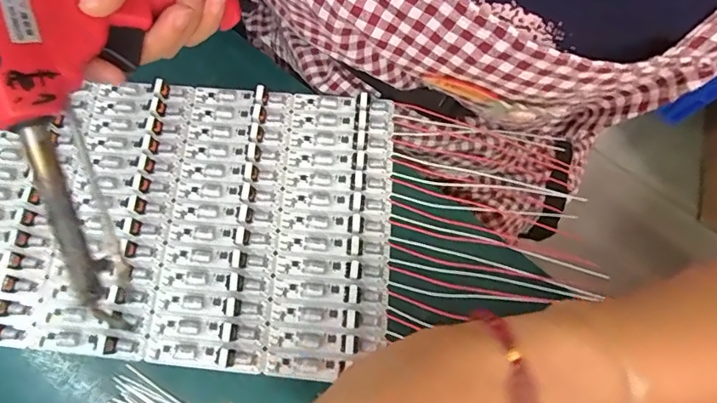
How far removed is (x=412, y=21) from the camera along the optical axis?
0.776 feet

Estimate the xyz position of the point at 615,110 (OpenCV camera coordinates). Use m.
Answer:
(0.143, -0.053, 0.297)

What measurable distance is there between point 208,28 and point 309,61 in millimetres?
114

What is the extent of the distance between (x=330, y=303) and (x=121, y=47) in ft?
0.647

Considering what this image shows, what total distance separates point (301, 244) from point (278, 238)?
0.016m

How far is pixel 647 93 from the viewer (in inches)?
10.71

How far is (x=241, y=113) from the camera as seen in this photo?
13.94 inches

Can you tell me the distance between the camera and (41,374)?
29.6cm

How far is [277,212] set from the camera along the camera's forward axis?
336mm

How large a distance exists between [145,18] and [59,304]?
195mm

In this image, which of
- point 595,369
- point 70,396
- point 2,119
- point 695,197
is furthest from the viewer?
point 695,197

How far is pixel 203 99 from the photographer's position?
35.5cm

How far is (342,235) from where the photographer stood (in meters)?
0.335

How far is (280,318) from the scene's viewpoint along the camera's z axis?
319 millimetres

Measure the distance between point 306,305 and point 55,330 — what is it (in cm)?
16.1

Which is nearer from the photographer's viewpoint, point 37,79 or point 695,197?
point 37,79

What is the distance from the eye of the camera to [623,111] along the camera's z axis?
0.290 m

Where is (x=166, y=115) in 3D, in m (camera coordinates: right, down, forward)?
(-0.144, -0.064, 0.347)

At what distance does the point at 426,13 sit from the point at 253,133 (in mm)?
158

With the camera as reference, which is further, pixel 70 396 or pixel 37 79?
pixel 70 396

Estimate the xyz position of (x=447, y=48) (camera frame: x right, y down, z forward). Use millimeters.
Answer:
(42, -76, 243)

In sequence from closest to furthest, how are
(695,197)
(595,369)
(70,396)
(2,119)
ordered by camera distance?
(2,119), (595,369), (70,396), (695,197)
